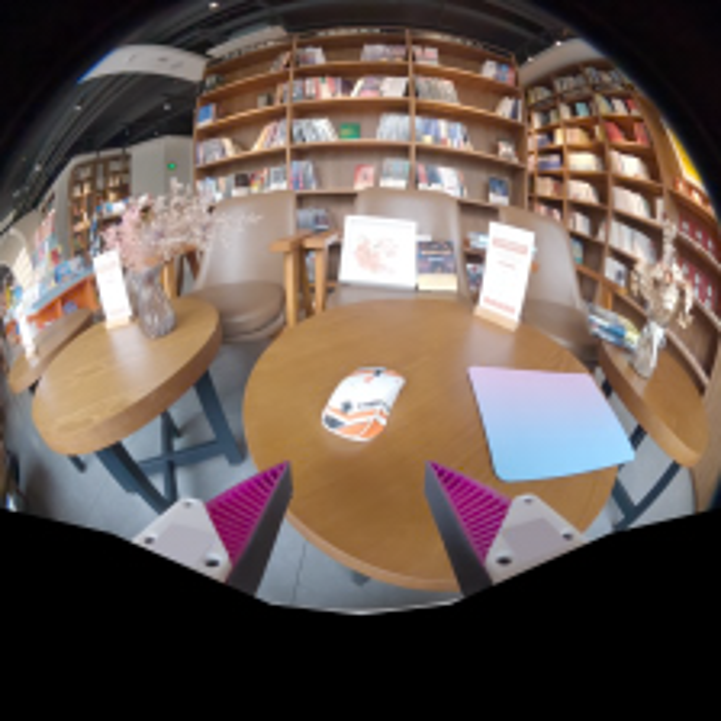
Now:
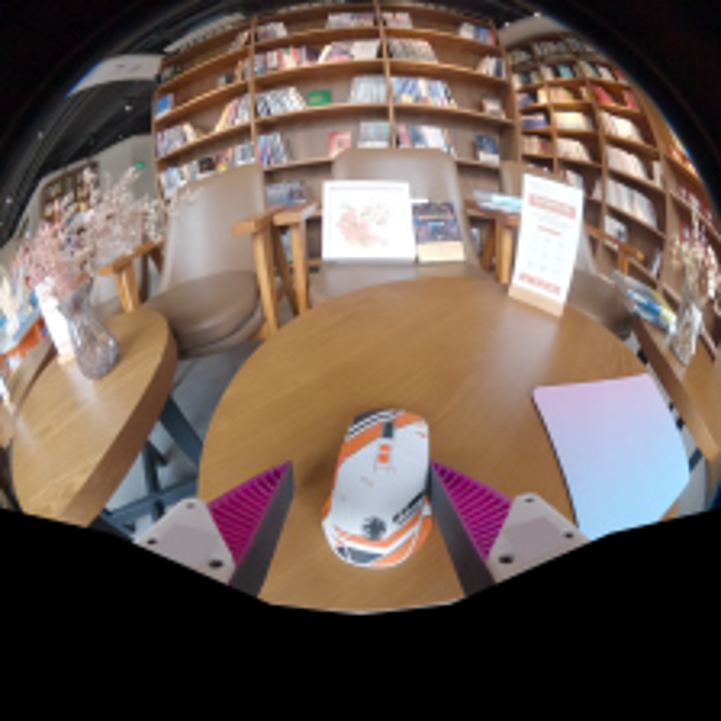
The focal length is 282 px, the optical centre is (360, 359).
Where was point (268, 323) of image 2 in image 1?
[289, 325]
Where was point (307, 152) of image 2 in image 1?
[334, 182]
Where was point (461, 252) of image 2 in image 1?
[455, 284]
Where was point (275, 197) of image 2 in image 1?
[302, 221]
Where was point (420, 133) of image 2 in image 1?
[437, 173]
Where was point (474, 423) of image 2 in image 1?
[421, 378]
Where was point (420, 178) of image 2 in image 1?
[427, 218]
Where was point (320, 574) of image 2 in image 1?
[313, 438]
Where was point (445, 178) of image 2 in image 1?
[448, 220]
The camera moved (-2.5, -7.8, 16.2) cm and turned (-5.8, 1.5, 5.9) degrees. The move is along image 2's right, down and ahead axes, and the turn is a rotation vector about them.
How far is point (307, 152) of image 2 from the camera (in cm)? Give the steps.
In image 1: (334, 182)
Lens distortion: too large to triangulate
Estimated depth ~ 154.0 cm
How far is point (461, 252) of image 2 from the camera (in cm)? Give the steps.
In image 1: (455, 284)
Lens distortion: too large to triangulate
Estimated depth ~ 80.3 cm
